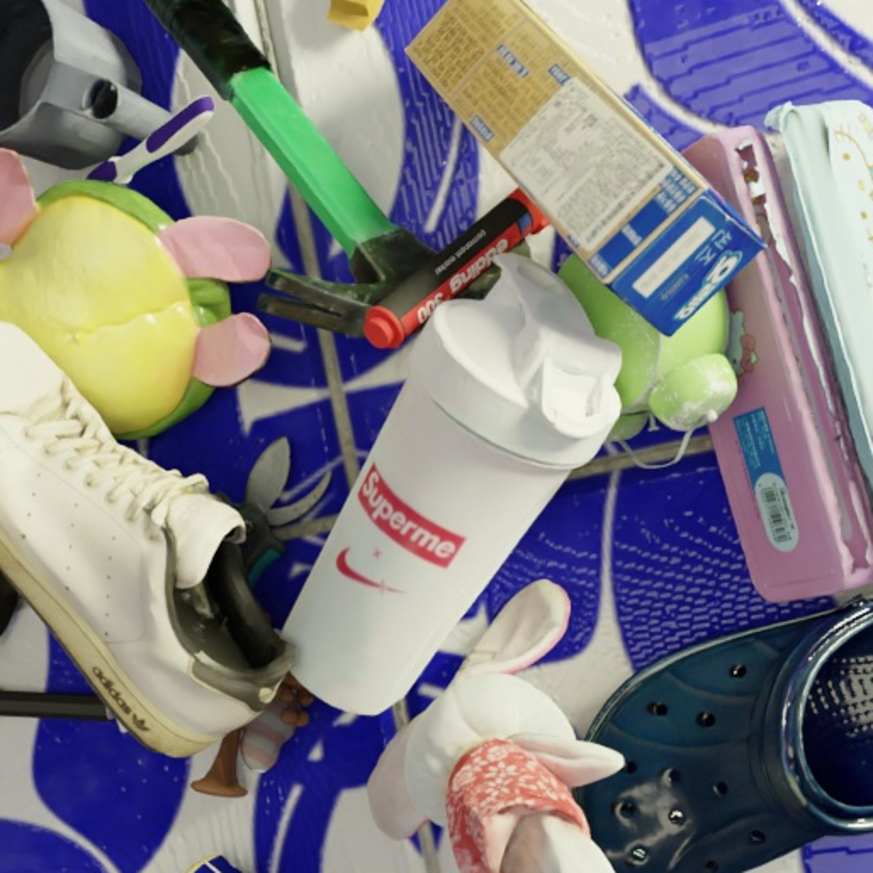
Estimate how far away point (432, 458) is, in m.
0.68
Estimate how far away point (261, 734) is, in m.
0.80
